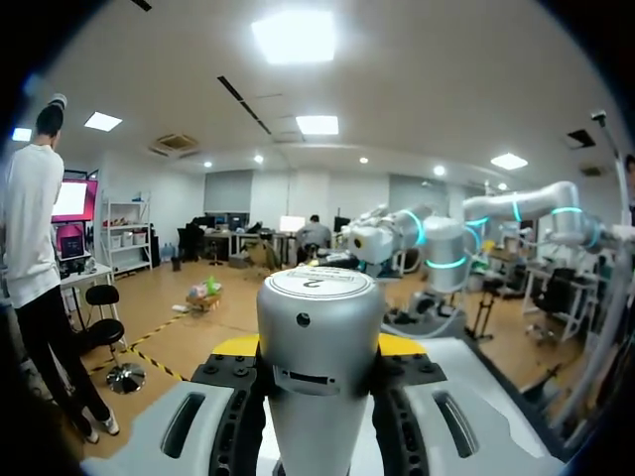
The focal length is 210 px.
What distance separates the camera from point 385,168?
14.613ft

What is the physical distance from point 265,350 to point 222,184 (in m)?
5.747

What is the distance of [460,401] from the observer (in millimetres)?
42

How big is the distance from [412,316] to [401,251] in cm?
201.0

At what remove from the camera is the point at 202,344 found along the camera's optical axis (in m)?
1.548

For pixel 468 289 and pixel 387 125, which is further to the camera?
pixel 468 289

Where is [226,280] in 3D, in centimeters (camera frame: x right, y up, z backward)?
(-175.9, -63.2, -354.2)

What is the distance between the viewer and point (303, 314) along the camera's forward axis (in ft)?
0.216

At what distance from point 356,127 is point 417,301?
8.708ft

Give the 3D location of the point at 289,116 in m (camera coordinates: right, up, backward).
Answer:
(-0.486, 1.876, -2.612)

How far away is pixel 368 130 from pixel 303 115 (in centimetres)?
106.8

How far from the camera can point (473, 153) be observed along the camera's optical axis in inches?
110.41

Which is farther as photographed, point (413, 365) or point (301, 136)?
point (301, 136)

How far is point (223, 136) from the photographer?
3110 mm

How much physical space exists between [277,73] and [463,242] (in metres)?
2.259

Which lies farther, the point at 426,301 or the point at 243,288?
the point at 243,288

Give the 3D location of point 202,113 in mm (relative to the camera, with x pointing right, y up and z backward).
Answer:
(-1696, 1874, -2182)

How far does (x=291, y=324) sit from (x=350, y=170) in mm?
4977

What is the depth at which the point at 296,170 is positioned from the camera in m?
4.779

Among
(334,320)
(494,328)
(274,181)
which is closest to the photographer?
(334,320)

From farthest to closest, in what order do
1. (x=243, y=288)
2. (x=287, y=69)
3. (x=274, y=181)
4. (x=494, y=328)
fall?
(x=274, y=181), (x=243, y=288), (x=494, y=328), (x=287, y=69)

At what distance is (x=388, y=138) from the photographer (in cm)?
312.6

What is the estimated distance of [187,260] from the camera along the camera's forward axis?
4.591 m
